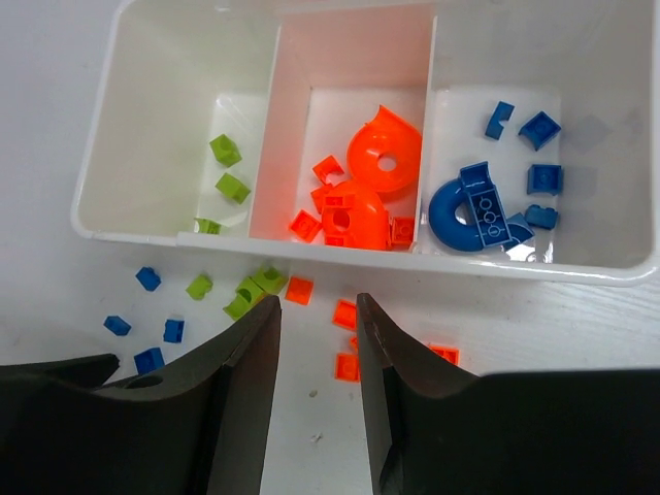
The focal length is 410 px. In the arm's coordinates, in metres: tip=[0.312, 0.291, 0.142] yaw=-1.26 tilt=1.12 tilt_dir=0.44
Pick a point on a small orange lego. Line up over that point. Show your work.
Small orange lego: pixel (299, 291)
Spot straight below the gripper: (370, 321)
Gap right in the image ≈ -0.047 m
Gap up in the image ≈ 0.020 m
Image right, in the arm's axes = (cos(yaw), sin(yaw)) = (cos(-1.26), sin(-1.26)) = (0.306, -0.952)
Image up, in the arm's axes = (-sin(yaw), cos(yaw)) = (0.952, 0.306)
Move = gap right × image right + gap up × image up = -0.047 × (0.306, -0.952) + 0.020 × (0.952, 0.306) = (0.005, 0.051) m
Goal = tip + move = (0.312, 0.291) + (0.005, 0.051) = (0.317, 0.342) m
Length of the move = √(0.005² + 0.051²) = 0.051 m
Lined up before the move (within 0.02 m)? 0.051 ≥ 0.02, so no
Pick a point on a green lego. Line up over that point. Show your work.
Green lego: pixel (225, 150)
Spot straight below the gripper: (370, 321)
Gap right in the image ≈ -0.097 m
Gap up in the image ≈ 0.120 m
Image right, in the arm's axes = (cos(yaw), sin(yaw)) = (cos(-1.26), sin(-1.26)) = (0.306, -0.952)
Image up, in the arm's axes = (-sin(yaw), cos(yaw)) = (0.952, 0.306)
Move = gap right × image right + gap up × image up = -0.097 × (0.306, -0.952) + 0.120 × (0.952, 0.306) = (0.085, 0.129) m
Goal = tip + move = (0.312, 0.291) + (0.085, 0.129) = (0.397, 0.420) m
Length of the move = √(0.085² + 0.129²) = 0.154 m
Lined up before the move (within 0.02 m)? 0.154 ≥ 0.02, so no
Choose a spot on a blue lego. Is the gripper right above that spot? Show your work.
Blue lego: pixel (541, 128)
Spot straight below the gripper: (370, 321)
Gap right in the image ≈ 0.109 m
Gap up in the image ≈ 0.109 m
Image right, in the arm's axes = (cos(yaw), sin(yaw)) = (cos(-1.26), sin(-1.26)) = (0.306, -0.952)
Image up, in the arm's axes = (-sin(yaw), cos(yaw)) = (0.952, 0.306)
Move = gap right × image right + gap up × image up = 0.109 × (0.306, -0.952) + 0.109 × (0.952, 0.306) = (0.137, -0.070) m
Goal = tip + move = (0.312, 0.291) + (0.137, -0.070) = (0.449, 0.221) m
Length of the move = √(0.137² + (-0.070)²) = 0.154 m
Lined up (within 0.02 m)? 0.154 ≥ 0.02, so no
